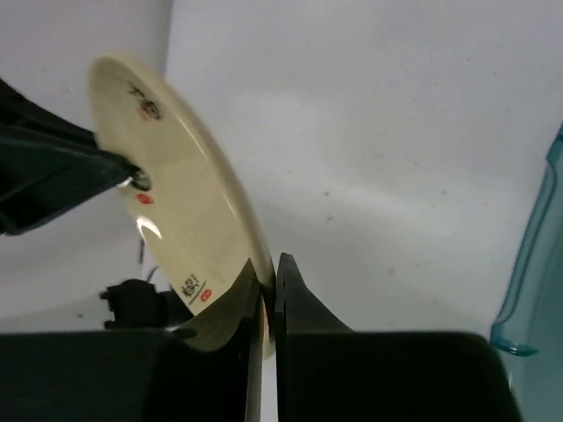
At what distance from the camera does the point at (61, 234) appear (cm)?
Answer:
About 75.6 cm
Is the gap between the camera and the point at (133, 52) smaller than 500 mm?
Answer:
No
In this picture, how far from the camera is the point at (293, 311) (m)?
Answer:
About 0.087 m
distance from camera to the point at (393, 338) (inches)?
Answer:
About 1.3 in
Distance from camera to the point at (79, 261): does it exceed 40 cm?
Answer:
Yes
